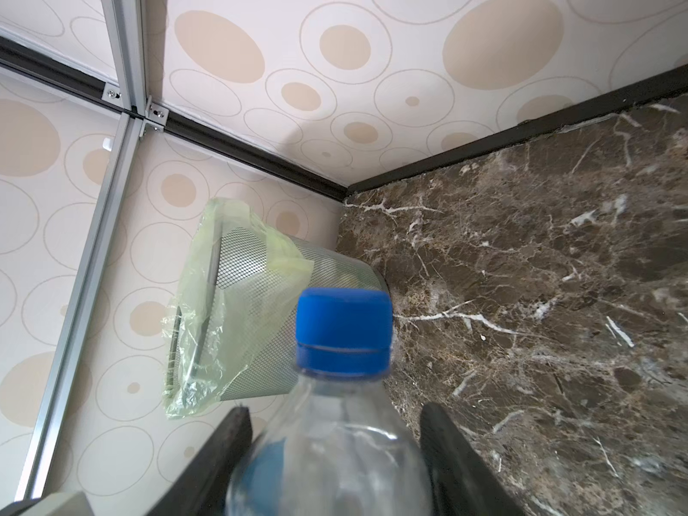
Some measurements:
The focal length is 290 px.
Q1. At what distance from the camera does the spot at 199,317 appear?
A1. 27.3 cm

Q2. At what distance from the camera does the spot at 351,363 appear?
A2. 7.7 cm

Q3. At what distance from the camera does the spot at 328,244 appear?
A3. 70.7 cm

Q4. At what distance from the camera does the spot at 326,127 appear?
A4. 47.9 cm

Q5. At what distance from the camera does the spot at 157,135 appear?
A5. 51.4 cm

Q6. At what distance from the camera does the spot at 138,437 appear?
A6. 49.9 cm

